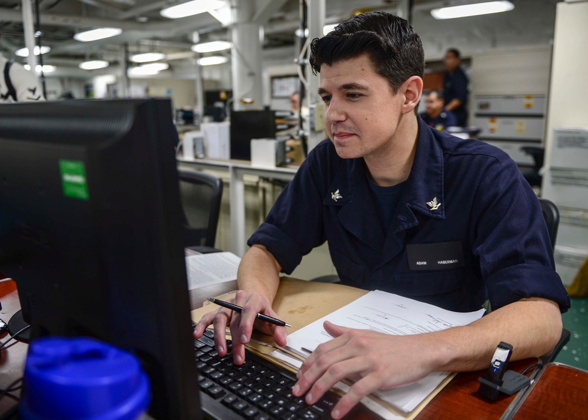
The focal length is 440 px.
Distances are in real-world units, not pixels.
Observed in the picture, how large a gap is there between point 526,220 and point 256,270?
60cm

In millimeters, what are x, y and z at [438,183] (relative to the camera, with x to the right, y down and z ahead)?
(351, -63, 1062)

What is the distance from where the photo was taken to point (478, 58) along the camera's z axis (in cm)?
598

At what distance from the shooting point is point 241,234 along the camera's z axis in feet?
10.1

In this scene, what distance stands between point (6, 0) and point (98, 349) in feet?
25.2

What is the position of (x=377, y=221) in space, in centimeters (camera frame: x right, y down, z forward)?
(21, 3, 112)

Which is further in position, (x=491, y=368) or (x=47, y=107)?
(x=491, y=368)

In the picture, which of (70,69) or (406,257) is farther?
(70,69)

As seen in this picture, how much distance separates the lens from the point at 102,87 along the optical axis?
14156 mm

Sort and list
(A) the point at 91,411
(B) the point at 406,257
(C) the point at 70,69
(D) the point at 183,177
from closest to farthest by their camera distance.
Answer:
(A) the point at 91,411 < (B) the point at 406,257 < (D) the point at 183,177 < (C) the point at 70,69

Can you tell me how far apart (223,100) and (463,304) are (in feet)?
16.3

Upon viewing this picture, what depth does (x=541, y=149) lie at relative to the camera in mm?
3896

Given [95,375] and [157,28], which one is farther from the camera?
[157,28]

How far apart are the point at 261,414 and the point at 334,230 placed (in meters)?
0.70

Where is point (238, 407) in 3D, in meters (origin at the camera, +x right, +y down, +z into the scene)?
(-0.07, 0.26, 0.58)

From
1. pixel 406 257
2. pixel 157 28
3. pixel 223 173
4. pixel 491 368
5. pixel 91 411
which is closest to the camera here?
pixel 91 411

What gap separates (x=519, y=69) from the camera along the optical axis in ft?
18.7

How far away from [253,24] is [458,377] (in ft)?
13.7

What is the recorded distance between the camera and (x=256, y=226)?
10.6 ft

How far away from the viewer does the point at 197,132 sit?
11.7 ft

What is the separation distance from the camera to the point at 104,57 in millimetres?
12531

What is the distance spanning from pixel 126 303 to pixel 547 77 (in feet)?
20.8

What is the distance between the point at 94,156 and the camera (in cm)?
41
